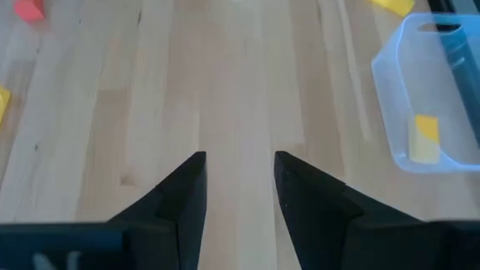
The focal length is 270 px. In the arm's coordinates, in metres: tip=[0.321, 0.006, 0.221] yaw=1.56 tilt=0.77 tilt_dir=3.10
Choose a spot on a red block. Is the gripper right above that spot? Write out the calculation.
Red block: pixel (27, 5)
Going straight down, the gripper lands at: (214, 214)
Gap right in the picture ≈ -0.272 m
Gap up in the picture ≈ 0.277 m
Picture right, in the arm's axes = (cos(yaw), sin(yaw)) = (cos(1.56), sin(1.56)) = (0.011, 1.000)
Picture up, in the arm's axes = (-sin(yaw), cos(yaw)) = (-1.000, 0.011)
Move = gap right × picture right + gap up × picture up = -0.272 × (0.011, 1.000) + 0.277 × (-1.000, 0.011) = (-0.280, -0.269) m
Target = tip + move = (0.321, 0.006) + (-0.280, -0.269) = (0.041, -0.263) m
Length of the move = √((-0.280)² + (-0.269)²) = 0.388 m
Lined up (within 0.02 m)? 0.388 ≥ 0.02, so no
